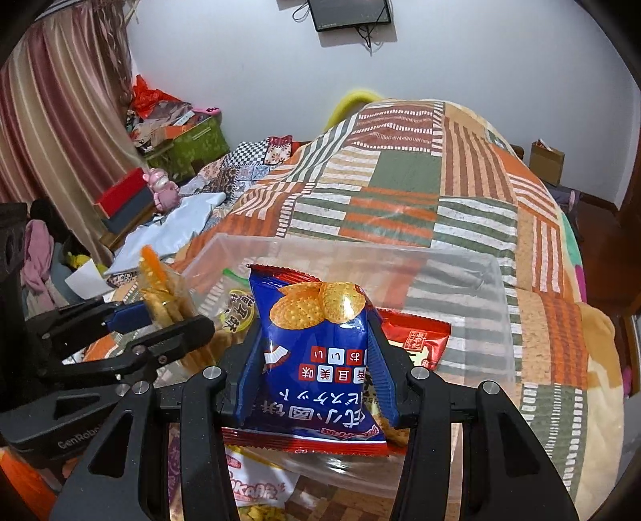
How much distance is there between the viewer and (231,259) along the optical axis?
0.253 meters

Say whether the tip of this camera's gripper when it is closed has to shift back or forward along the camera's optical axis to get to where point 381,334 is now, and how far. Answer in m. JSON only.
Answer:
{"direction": "back", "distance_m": 0.028}

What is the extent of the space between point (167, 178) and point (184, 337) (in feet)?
3.398

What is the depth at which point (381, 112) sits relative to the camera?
47.1 cm

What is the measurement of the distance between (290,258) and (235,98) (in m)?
1.615

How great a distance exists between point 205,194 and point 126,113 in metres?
1.436

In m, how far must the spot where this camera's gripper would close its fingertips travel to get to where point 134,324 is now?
0.120

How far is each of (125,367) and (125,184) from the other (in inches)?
45.05

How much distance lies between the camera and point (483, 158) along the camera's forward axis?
33.5 centimetres

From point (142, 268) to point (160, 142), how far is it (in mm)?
1539

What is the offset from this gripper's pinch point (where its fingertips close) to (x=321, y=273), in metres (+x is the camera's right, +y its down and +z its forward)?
(0.008, -0.028, 0.148)

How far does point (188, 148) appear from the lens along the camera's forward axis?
4.182 feet

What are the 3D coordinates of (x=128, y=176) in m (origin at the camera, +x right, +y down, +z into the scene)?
(-0.833, -0.403, 0.836)

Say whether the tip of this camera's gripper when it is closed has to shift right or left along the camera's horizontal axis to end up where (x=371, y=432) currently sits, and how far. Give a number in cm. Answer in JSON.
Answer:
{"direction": "right", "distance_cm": 2.6}

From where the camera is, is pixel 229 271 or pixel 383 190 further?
pixel 383 190

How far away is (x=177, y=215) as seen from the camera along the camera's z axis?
2.576ft

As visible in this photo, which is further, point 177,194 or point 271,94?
point 271,94

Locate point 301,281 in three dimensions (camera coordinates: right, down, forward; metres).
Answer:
(-0.006, 0.008, 0.129)

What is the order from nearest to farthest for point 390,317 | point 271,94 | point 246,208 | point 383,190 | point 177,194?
point 390,317 → point 383,190 → point 246,208 → point 177,194 → point 271,94

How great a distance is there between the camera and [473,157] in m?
0.341

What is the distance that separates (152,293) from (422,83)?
4.873ft

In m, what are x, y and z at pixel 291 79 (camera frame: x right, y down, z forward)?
(-0.128, -1.118, 1.170)

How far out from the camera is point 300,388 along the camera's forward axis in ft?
0.321

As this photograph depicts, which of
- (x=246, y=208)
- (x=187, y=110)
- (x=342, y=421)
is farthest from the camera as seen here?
(x=187, y=110)

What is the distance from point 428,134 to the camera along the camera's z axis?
1.292ft

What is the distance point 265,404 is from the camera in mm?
98

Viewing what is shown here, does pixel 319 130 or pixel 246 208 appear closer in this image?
pixel 246 208
